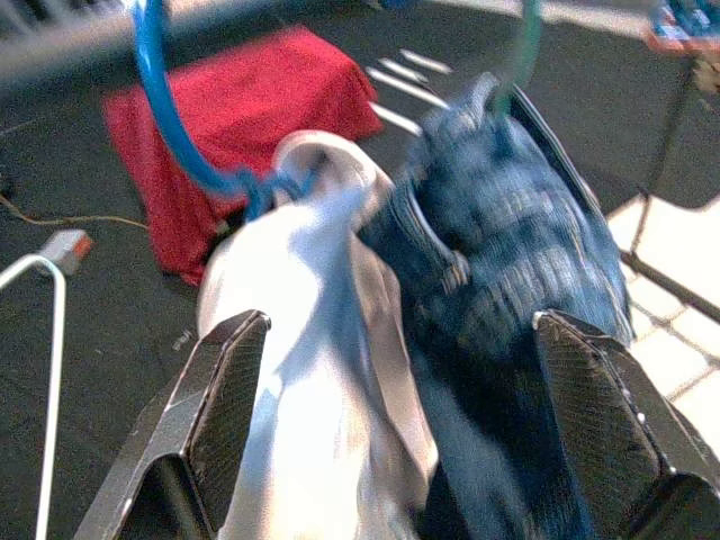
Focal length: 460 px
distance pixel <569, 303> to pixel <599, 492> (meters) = 0.065
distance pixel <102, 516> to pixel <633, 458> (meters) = 0.080
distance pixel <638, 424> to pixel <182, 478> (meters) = 0.071
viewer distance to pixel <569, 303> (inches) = 5.4
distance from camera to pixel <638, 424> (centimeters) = 7.3
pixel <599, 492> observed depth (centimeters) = 8.1
